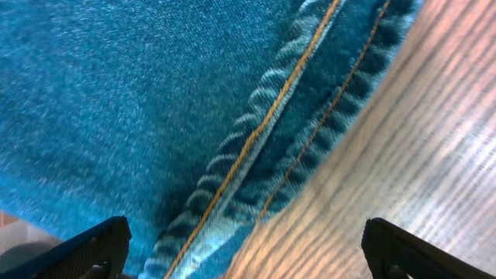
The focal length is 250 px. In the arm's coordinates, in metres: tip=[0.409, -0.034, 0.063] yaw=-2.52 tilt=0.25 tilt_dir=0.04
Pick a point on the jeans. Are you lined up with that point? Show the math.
Jeans: pixel (181, 103)
Spot straight below the gripper: (256, 196)
Offset right in the picture ~ -0.034 m
Offset up in the picture ~ 0.043 m
Picture right, in the arm's axes = (cos(yaw), sin(yaw)) = (cos(-2.52), sin(-2.52)) = (-0.813, -0.582)
Picture up, in the arm's axes = (-sin(yaw), cos(yaw)) = (0.582, -0.813)
Move = offset right * picture right + offset up * picture up = -0.034 * (-0.813, -0.582) + 0.043 * (0.582, -0.813) = (0.053, -0.015) m
Target = tip + move = (0.409, -0.034) + (0.053, -0.015) = (0.462, -0.049) m
Length of the move = sqrt(0.053**2 + (-0.015)**2) = 0.055 m
Lined up (within 0.02 m)? 0.055 >= 0.02, so no
